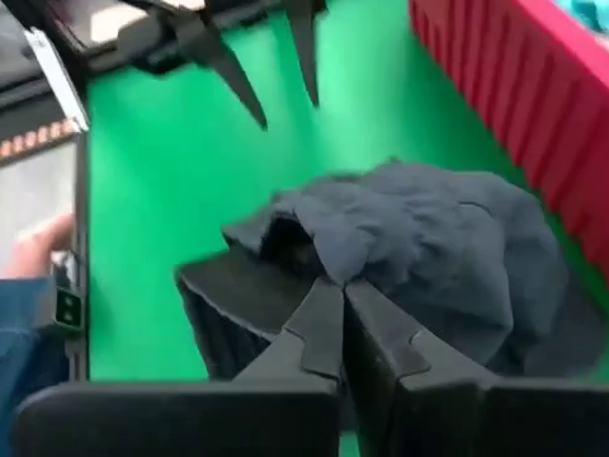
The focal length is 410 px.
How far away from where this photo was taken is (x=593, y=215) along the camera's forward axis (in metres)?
0.369

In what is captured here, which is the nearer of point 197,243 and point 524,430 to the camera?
point 524,430

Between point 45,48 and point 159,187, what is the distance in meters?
0.313

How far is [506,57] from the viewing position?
40.2 cm

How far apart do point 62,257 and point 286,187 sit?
302mm

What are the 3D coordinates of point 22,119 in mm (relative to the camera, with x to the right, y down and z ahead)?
(-499, -192, 717)

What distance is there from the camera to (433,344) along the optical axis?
6.8 centimetres

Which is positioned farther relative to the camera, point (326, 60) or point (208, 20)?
point (326, 60)

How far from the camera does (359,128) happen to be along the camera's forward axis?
1.812 feet

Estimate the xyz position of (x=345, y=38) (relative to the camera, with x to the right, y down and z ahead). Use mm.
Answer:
(65, -300, 649)

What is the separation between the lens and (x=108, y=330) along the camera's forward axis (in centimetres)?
47.7

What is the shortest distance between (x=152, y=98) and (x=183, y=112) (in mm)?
75

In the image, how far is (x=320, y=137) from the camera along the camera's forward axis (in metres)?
0.558

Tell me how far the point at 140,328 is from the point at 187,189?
0.629ft

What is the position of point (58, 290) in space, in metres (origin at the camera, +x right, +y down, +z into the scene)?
(-0.278, 0.070, 0.459)

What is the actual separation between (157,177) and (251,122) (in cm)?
15.5

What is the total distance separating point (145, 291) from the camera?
492 mm

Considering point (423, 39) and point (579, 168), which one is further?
point (423, 39)

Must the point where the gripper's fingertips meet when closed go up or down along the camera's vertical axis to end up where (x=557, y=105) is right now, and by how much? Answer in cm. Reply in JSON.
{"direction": "up", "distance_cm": 12.3}

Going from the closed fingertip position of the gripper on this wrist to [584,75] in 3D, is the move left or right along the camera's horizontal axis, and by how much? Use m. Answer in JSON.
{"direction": "right", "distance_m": 0.197}

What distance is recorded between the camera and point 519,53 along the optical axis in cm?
37.4

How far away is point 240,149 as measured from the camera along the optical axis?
577 mm

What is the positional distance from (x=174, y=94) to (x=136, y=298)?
34.7 centimetres

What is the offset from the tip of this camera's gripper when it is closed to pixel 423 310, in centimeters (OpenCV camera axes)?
(2.6, 0.6, 1.5)

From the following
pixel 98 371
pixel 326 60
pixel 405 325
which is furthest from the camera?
pixel 326 60

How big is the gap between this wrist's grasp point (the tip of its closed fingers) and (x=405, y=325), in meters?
0.036

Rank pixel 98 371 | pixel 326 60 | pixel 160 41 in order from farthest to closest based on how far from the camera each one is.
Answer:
pixel 326 60
pixel 98 371
pixel 160 41
